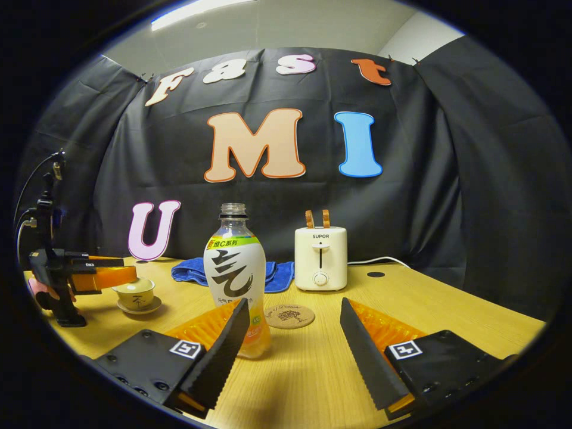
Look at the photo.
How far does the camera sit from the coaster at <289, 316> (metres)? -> 0.315
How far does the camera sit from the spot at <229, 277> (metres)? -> 0.164
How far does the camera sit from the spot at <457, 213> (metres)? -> 0.617
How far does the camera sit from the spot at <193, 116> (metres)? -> 0.754
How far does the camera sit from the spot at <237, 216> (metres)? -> 0.200
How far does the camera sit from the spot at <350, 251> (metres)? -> 0.734
